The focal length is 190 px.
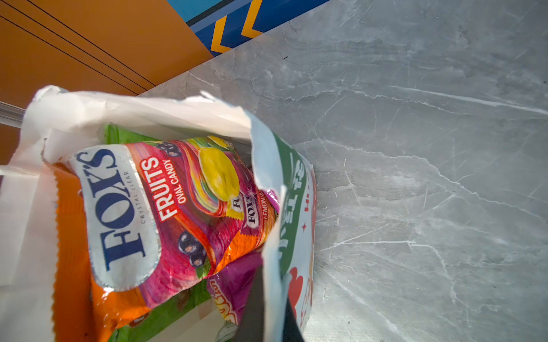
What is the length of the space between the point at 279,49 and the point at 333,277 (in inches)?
15.34

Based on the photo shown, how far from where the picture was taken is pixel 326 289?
27.2 centimetres

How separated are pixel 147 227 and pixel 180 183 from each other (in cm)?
2.9

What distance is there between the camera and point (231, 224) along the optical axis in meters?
0.133

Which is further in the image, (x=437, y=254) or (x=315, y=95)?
(x=315, y=95)

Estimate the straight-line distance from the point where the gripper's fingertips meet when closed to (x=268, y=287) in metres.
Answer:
0.020

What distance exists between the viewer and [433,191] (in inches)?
9.77

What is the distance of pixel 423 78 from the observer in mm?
278

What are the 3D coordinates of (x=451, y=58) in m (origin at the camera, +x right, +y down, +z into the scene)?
(0.259, -0.141, 0.270)

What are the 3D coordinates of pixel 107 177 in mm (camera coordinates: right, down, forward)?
(-90, 7, 108)

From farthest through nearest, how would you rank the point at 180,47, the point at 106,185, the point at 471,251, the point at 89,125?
the point at 180,47 > the point at 471,251 > the point at 89,125 > the point at 106,185

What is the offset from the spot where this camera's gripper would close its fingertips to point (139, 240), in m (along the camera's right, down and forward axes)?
(-0.068, -0.013, 0.009)

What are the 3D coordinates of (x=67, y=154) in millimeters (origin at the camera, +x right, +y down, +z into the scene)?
(-143, -7, 137)

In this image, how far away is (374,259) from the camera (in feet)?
0.846

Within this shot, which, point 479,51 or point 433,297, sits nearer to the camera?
point 433,297

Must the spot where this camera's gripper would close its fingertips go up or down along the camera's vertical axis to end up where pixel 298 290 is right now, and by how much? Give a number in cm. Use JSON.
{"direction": "down", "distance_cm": 2.5}

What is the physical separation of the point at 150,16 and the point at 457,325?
0.645 m

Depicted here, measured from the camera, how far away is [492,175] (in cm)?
23.0

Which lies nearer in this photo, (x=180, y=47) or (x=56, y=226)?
(x=56, y=226)

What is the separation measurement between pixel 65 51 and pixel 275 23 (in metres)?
0.462

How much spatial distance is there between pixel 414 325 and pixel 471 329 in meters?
0.053

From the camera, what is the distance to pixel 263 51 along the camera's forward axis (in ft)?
1.313

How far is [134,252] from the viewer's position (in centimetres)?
10.0

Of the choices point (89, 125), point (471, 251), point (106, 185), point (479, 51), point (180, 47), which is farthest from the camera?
point (180, 47)

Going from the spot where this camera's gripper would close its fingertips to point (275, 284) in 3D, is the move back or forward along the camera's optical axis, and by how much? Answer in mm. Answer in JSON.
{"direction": "back", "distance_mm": 18}

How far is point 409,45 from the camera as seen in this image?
29.4 centimetres

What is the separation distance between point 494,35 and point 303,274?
0.384 m
